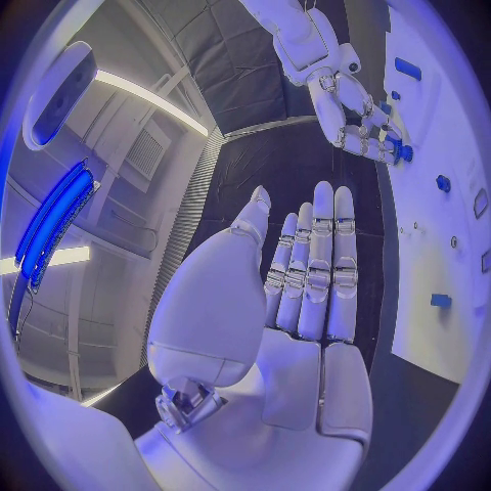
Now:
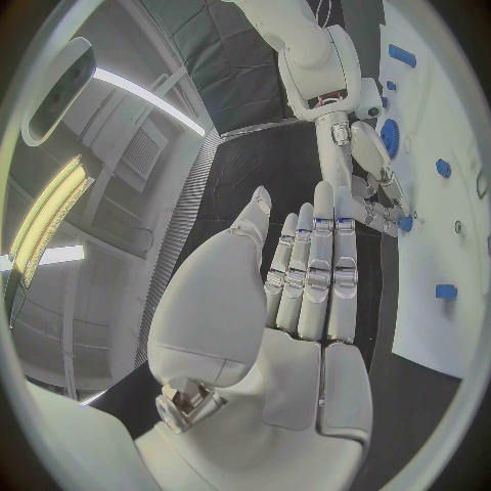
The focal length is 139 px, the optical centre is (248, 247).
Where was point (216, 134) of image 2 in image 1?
[219, 134]
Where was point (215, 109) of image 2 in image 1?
[218, 110]
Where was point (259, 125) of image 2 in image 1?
[262, 124]
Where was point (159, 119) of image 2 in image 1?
[161, 119]
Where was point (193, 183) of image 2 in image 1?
[198, 183]
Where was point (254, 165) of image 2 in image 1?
[257, 165]
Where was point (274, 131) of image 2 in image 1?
[277, 131]
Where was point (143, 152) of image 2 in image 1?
[147, 153]
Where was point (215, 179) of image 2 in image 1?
[219, 179]
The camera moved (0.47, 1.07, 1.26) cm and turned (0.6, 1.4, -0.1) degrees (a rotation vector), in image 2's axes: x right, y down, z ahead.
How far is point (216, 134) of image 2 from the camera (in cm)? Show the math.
Same point in image 1: (219, 134)
Lens distortion: too large to triangulate
Depth ~ 152.2 cm
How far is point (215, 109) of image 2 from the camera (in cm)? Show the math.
Same point in image 1: (218, 110)
Lens distortion: too large to triangulate
Depth ~ 106.0 cm
